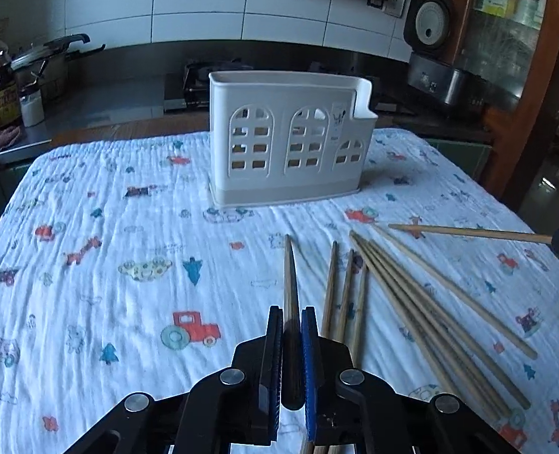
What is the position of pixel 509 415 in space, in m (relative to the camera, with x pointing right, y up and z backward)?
(0.190, -0.156, -0.167)

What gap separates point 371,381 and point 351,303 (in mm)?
196

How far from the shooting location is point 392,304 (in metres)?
0.255

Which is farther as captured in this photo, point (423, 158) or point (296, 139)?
point (423, 158)

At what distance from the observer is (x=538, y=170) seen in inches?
38.57

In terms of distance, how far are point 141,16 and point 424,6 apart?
3.445ft

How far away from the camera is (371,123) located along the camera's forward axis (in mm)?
345

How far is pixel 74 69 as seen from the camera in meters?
0.803

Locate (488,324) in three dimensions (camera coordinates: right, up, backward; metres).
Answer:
(0.207, -0.096, -0.245)

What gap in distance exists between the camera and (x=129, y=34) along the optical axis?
836 millimetres

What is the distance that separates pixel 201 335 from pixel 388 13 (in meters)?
1.395

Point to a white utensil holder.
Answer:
(289,140)

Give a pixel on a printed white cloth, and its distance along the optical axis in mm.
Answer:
(114, 265), 263 mm

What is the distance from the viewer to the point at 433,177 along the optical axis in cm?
48.6

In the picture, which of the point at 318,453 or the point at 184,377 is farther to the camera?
the point at 184,377

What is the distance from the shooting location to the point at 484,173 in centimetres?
103.2

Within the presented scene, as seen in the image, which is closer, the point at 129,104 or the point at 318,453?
the point at 318,453

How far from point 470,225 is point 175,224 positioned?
0.385m

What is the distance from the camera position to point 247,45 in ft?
3.236

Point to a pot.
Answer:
(43, 60)
